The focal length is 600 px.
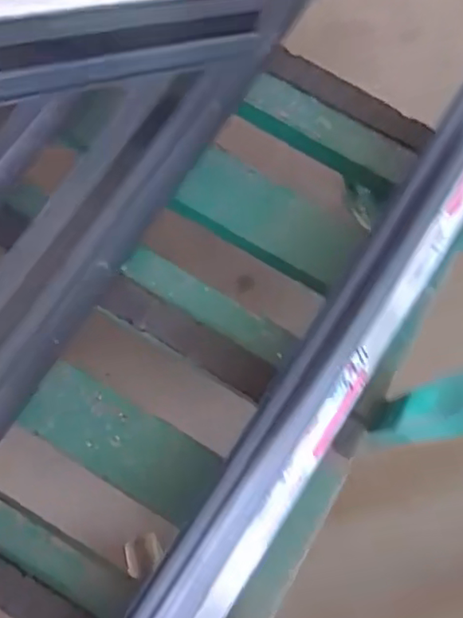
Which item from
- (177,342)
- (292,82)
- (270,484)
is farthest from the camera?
(292,82)

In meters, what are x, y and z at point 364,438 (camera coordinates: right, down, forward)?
(0.165, 0.162, 0.744)

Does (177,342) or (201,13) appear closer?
(201,13)

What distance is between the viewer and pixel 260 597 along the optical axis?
0.68 meters

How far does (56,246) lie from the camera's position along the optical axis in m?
0.61

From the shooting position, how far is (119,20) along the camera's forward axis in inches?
19.61

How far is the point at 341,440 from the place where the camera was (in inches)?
28.99

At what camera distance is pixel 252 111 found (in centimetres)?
84.5

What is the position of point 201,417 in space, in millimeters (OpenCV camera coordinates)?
(-58, 207, 1129)

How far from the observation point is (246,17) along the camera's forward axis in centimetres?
57.6

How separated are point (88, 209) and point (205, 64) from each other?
183 millimetres

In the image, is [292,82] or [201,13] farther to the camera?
[292,82]

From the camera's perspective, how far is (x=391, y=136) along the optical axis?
0.85 meters

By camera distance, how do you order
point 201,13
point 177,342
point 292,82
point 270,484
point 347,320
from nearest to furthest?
point 201,13, point 270,484, point 347,320, point 177,342, point 292,82

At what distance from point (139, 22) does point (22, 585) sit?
0.60 m

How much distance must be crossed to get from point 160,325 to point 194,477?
0.633 feet

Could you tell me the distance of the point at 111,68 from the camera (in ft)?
1.74

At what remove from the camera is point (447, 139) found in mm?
746

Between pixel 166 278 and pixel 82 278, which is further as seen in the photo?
pixel 166 278

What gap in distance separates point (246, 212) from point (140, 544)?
481 millimetres

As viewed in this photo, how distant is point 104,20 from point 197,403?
0.78m

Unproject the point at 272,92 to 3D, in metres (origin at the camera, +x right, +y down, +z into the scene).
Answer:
(0.057, -0.301, 0.857)

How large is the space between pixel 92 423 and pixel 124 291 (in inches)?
6.70
